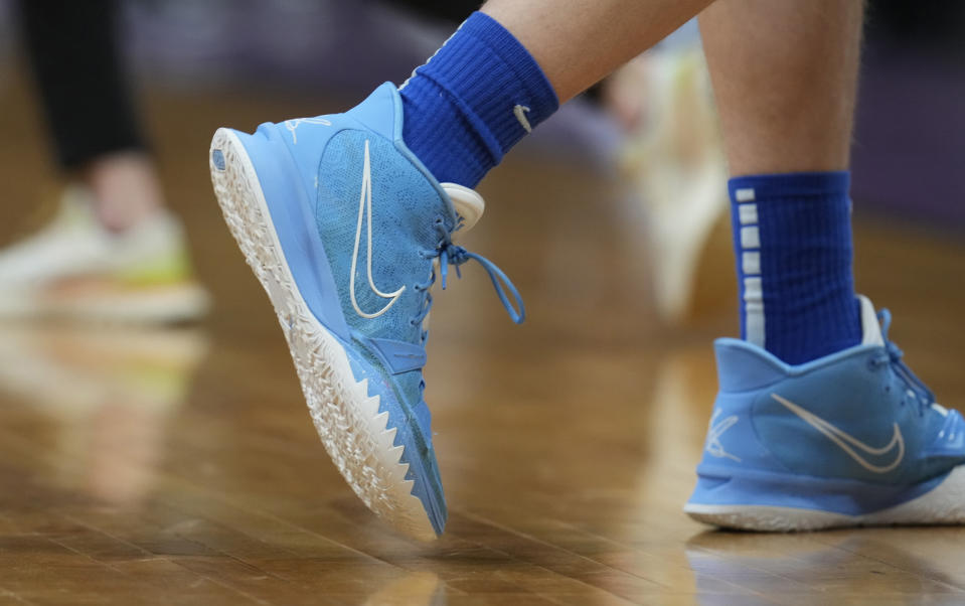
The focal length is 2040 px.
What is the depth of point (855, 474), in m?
1.39
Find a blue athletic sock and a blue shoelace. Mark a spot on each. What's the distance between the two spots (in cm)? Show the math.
Blue athletic sock: at (796, 263), depth ≈ 139.4 cm
Blue shoelace: at (458, 260), depth ≈ 132.6 cm
Offset in the image plane ≈ 23.0 cm
Depth offset = 139.4 − 132.6 = 6.8 cm
Distance = √(offset in the image plane² + depth offset²) = √(23.0² + 6.8²) = 24.0 cm
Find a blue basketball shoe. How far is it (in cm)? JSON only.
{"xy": [355, 284], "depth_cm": 127.4}
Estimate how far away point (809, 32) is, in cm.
137.1
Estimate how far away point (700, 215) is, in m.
2.25
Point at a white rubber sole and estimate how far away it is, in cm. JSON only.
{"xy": [317, 355], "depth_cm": 125.7}
